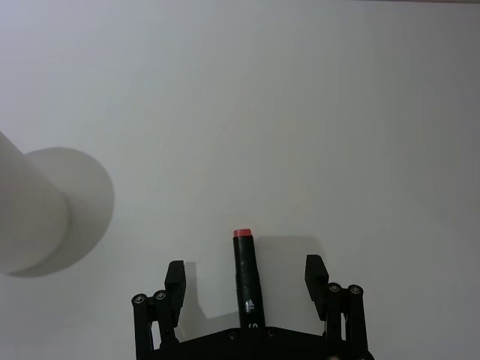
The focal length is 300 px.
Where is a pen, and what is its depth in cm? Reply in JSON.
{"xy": [244, 272], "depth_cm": 18.9}
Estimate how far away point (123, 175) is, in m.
0.226
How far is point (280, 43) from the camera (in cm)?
28.5
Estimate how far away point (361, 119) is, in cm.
26.1
